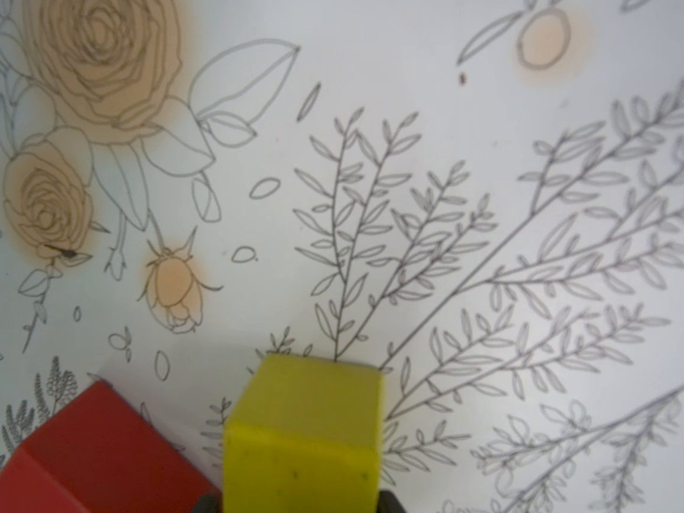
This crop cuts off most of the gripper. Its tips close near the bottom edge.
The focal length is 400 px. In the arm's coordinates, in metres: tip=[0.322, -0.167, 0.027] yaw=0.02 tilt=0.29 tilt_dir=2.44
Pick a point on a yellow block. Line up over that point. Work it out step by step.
Yellow block: pixel (303, 461)
Going straight down, the gripper lands at: (290, 510)
Gap right in the image ≈ 0.006 m
Gap up in the image ≈ 0.025 m
Image right, in the arm's axes = (cos(yaw), sin(yaw)) = (cos(0.02), sin(0.02)) = (1.000, 0.020)
Image up, in the arm's axes = (-sin(yaw), cos(yaw)) = (-0.020, 1.000)
Move = gap right · image right + gap up · image up = 0.006 · (1.000, 0.020) + 0.025 · (-0.020, 1.000) = (0.005, 0.025) m
New position = tip + move = (0.322, -0.167) + (0.005, 0.025) = (0.327, -0.142) m
Length of the move = √(0.005² + 0.025²) = 0.025 m
Lined up already (within 0.02 m)? 0.025 ≥ 0.02, so no
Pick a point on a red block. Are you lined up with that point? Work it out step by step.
Red block: pixel (95, 472)
Going straight down, the gripper lands at: (290, 510)
Gap right in the image ≈ -0.047 m
Gap up in the image ≈ 0.007 m
Image right, in the arm's axes = (cos(yaw), sin(yaw)) = (cos(0.02), sin(0.02)) = (1.000, 0.020)
Image up, in the arm's axes = (-sin(yaw), cos(yaw)) = (-0.020, 1.000)
Move = gap right · image right + gap up · image up = -0.047 · (1.000, 0.020) + 0.007 · (-0.020, 1.000) = (-0.047, 0.006) m
New position = tip + move = (0.322, -0.167) + (-0.047, 0.006) = (0.275, -0.161) m
Length of the move = √((-0.047)² + 0.006²) = 0.047 m
Lined up (within 0.02 m)? 0.047 ≥ 0.02, so no
